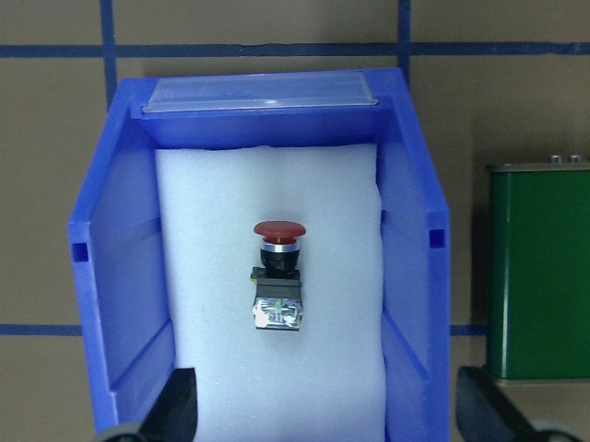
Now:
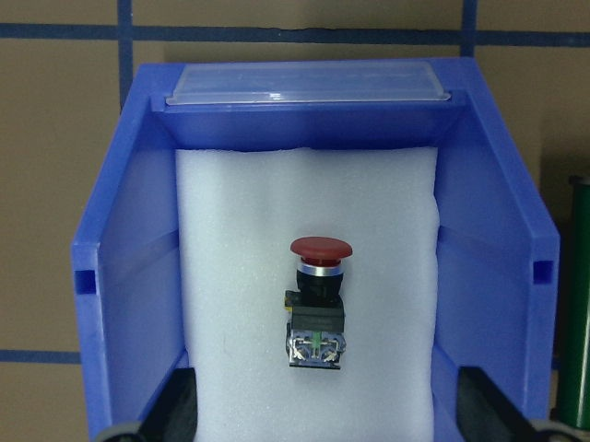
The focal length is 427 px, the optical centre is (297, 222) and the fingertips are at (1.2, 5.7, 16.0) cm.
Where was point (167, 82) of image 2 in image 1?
[143, 93]
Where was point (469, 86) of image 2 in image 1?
[393, 92]
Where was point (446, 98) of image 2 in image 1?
[375, 103]
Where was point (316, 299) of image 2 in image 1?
[276, 272]
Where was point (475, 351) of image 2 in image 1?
[407, 314]
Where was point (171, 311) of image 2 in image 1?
[155, 285]
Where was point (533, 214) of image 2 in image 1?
[431, 193]
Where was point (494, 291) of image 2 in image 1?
[412, 258]
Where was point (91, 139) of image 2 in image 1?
[86, 141]
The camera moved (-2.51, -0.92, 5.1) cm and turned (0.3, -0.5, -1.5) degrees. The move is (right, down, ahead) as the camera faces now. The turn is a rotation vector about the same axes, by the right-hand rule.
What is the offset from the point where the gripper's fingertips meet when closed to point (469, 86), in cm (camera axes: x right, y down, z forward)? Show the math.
Same point in image 1: (393, 92)
Lens distortion: small
With the camera's turn undone = (393, 92) rotated by (-0.3, 0.5, 1.5) degrees = (400, 97)
Parallax in x = 400 - 469 = -69 px
Pixels from centre = 400 - 297 = 103 px
Depth = (focal length * move right - pixels from centre * move ahead) / parallax = (427 * (-2.51) - 103 * 5.1) / (-69) = (-1071.77 - 525.3) / (-69) = -1597.07 / (-69) = 23.1 cm
Right of the camera = (x - centre x) * depth / focal length = (469 - 297) * 23.1 / 427 = 9.3 cm
Down from the camera = (y - centre y) * depth / focal length = (86 - 222) * 23.1 / 427 = -7.4 cm
From the fingertips = (right, down, depth) - fingertips = (9.3, -7.4, 23.1) - (1.2, 5.7, 16.0) = (8.1, -13.1, 7.1) cm
Between the fingers? no
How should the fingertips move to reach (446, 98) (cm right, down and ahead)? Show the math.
Same point in image 1: (375, 103)
Lens distortion: small
With the camera's turn undone = (375, 103) rotated by (-0.3, 0.5, 1.5) degrees = (382, 107)
Parallax in x = 382 - 446 = -64 px
Pixels from centre = 382 - 297 = 85 px
Depth = (focal length * move right - pixels from centre * move ahead) / parallax = (427 * (-2.51) - 85 * 5.1) / (-64) = (-1071.77 - 433.5) / (-64) = -1505.27 / (-64) = 23.5 cm
Right of the camera = (x - centre x) * depth / focal length = (446 - 297) * 23.5 / 427 = 8.2 cm
Down from the camera = (y - centre y) * depth / focal length = (98 - 222) * 23.5 / 427 = -6.8 cm
From the fingertips = (right, down, depth) - fingertips = (8.2, -6.8, 23.5) - (1.2, 5.7, 16.0) = (7.0, -12.5, 7.5) cm
Between the fingers? no
